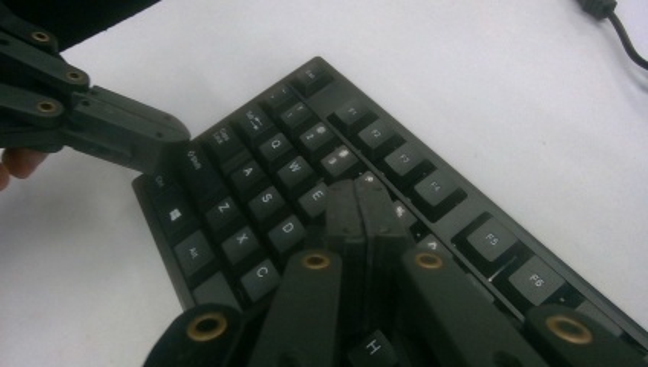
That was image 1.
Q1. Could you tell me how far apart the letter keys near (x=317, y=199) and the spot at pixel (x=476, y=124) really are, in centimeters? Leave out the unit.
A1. 9.6

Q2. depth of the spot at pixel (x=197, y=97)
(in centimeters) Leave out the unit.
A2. 22.5

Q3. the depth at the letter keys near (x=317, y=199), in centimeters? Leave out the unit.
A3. 14.6

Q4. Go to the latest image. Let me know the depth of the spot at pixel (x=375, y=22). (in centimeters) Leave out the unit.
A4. 23.1

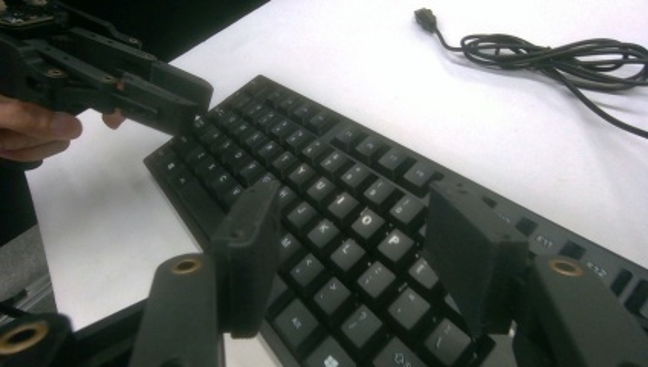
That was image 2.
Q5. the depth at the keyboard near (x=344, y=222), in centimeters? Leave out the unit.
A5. 17.7

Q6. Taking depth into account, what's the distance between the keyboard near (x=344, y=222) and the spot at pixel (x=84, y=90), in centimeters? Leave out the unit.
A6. 15.4

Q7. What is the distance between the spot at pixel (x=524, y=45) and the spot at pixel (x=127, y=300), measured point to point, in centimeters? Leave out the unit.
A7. 32.2

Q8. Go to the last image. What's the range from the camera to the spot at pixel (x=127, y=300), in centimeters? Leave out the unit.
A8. 20.5

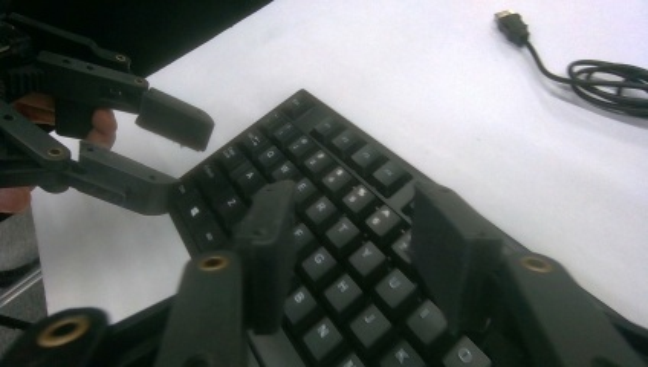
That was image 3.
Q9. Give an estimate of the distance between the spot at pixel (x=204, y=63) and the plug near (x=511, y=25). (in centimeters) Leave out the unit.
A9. 28.5

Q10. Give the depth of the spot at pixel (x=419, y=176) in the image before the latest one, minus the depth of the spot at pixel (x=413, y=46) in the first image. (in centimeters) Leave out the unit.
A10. -3.3

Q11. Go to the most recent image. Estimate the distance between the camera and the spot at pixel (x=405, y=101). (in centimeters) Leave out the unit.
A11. 24.4

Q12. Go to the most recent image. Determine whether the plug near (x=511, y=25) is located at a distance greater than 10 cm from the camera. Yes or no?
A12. yes

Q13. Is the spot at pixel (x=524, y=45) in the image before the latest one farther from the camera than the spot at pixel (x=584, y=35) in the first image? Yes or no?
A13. yes

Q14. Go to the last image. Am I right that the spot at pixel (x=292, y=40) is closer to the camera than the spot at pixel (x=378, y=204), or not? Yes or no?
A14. no

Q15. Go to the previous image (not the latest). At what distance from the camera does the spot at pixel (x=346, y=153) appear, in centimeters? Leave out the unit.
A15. 21.2

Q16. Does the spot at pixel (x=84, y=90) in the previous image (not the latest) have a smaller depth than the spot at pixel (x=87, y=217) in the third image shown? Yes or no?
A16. yes

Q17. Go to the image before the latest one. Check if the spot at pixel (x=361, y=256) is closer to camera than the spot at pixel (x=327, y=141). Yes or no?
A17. yes

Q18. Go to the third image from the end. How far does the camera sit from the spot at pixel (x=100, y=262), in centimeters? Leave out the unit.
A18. 17.4

